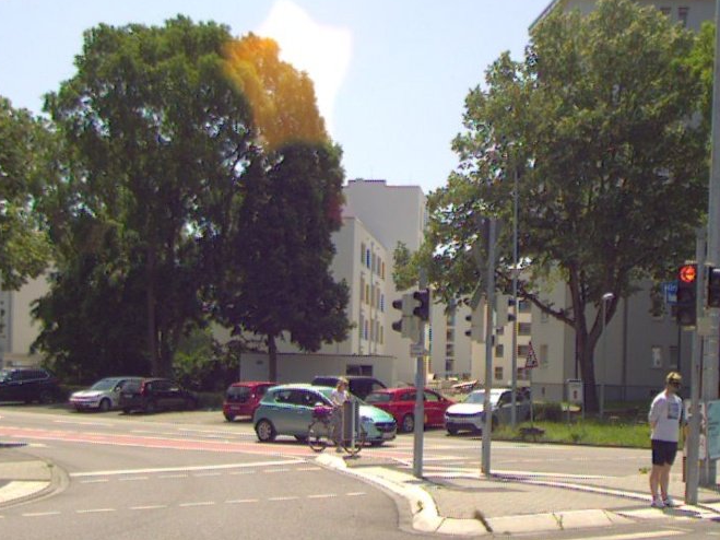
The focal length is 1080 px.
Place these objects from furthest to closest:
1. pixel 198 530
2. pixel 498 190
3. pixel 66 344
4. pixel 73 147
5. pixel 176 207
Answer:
pixel 66 344
pixel 176 207
pixel 73 147
pixel 498 190
pixel 198 530

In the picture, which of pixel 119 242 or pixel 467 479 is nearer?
pixel 467 479

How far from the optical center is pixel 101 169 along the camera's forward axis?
6314cm

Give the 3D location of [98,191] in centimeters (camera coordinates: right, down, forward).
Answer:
(-1654, -471, 6875)

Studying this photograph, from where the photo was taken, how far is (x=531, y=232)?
46.3 metres

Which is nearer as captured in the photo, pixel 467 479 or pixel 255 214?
pixel 467 479

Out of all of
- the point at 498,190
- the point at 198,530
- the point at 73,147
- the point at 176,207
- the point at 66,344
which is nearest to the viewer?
the point at 198,530

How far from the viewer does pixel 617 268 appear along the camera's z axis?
52.5m

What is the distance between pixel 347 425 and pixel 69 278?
160 feet

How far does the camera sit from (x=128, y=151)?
62.7 meters

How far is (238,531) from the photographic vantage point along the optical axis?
10481 millimetres

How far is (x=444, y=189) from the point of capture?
4924 centimetres

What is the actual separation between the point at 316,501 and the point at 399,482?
2261 millimetres

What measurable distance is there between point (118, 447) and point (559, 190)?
25.1 meters

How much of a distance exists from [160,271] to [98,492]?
167 ft

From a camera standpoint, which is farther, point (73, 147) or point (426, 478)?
point (73, 147)

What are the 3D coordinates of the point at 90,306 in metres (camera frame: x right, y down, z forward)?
(-16.14, 2.14, 64.02)

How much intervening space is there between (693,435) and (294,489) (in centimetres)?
626

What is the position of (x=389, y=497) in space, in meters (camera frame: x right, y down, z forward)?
(0.38, 2.87, 13.89)

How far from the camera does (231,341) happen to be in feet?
233

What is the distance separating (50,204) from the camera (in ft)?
203

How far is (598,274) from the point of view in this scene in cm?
4767

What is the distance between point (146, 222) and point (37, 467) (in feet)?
149
